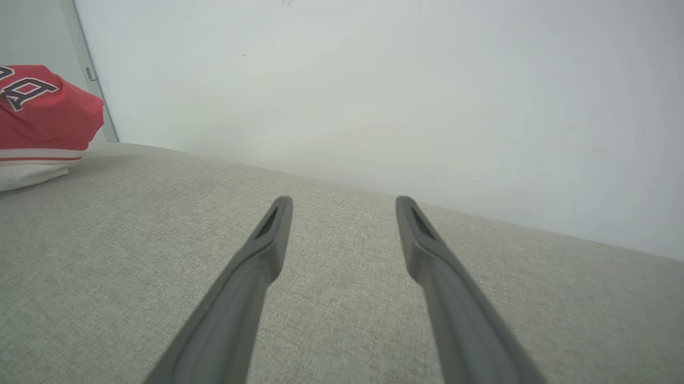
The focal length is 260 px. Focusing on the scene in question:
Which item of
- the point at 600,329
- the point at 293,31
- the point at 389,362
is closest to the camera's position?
the point at 389,362

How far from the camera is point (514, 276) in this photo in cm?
22.1

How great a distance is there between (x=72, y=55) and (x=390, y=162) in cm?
91.0

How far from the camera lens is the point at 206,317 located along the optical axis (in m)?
0.061

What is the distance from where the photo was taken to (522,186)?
450 millimetres

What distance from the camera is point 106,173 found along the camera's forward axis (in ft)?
1.184

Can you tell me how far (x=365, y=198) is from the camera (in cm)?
34.9

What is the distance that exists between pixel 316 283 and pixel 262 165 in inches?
19.53

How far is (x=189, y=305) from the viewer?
178mm

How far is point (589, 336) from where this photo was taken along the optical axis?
172 mm

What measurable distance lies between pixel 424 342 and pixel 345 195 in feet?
0.691

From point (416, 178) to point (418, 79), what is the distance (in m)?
0.182

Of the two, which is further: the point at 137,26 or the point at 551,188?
the point at 137,26

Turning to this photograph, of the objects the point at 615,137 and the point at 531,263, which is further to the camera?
the point at 615,137

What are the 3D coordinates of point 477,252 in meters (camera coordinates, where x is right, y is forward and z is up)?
(0.132, 0.249, -0.061)

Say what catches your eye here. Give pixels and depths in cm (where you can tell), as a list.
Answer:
- garment (43,112)
- white wall (373,80): 46.7 cm

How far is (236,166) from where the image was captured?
0.421 m

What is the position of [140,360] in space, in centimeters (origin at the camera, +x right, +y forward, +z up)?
(-11.5, 14.4, -9.9)
